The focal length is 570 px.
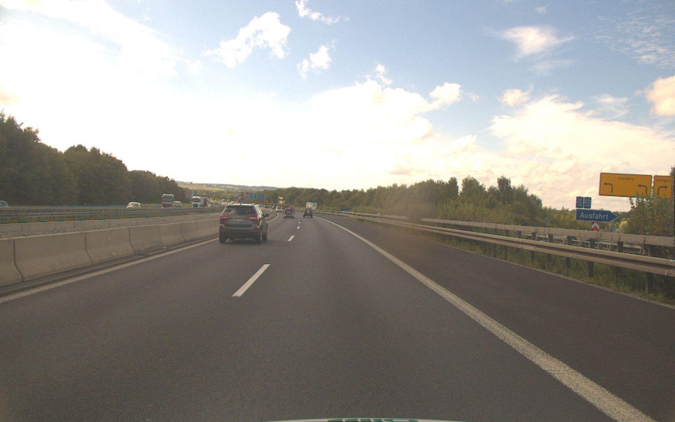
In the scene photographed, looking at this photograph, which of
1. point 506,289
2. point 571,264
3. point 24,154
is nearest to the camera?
point 506,289

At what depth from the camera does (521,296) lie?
34.3ft

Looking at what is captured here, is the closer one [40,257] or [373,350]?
[373,350]

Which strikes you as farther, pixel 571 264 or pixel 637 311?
pixel 571 264

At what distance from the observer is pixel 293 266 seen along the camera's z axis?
15.6 m

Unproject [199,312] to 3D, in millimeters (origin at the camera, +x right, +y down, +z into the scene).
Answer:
(-2151, 1498, 8527)

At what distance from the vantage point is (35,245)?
40.3 feet

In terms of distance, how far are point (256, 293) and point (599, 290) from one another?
22.7 ft

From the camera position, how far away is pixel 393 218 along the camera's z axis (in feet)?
171

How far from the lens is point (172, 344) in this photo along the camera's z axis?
6431mm

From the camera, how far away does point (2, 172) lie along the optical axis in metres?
70.2

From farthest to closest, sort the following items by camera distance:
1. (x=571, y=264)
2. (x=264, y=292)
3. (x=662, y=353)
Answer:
(x=571, y=264)
(x=264, y=292)
(x=662, y=353)

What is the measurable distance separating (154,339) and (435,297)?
5185mm

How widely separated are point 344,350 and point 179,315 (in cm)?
305

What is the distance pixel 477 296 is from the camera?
1049cm

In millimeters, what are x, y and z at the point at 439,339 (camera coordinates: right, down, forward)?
(1160, 1511, 6807)

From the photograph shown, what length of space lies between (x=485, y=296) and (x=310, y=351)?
208 inches

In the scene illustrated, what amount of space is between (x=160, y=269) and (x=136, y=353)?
8760 mm

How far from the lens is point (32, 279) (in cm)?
1184

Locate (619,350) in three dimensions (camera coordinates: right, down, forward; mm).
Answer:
(3134, 1546, 6431)

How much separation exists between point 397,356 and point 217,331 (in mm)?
2365

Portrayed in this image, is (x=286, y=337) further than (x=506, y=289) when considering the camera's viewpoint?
No

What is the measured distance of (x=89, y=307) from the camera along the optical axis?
873cm
